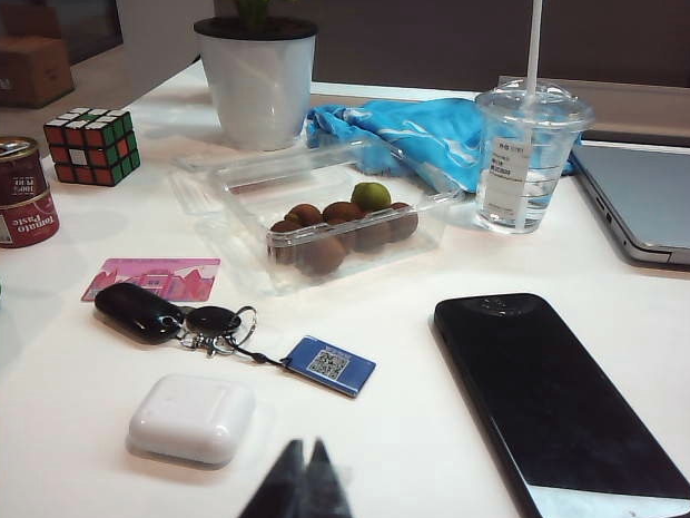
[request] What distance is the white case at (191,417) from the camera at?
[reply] 24.3 centimeters
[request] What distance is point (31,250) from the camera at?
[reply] 39.8 centimeters
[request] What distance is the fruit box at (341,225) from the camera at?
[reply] 33.7 centimeters
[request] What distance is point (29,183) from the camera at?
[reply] 38.8 centimeters
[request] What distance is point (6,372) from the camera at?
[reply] 29.2 centimeters
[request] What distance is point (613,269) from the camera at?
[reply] 40.1 centimeters
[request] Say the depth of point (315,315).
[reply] 34.2 centimeters
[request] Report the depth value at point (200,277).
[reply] 37.4 centimeters
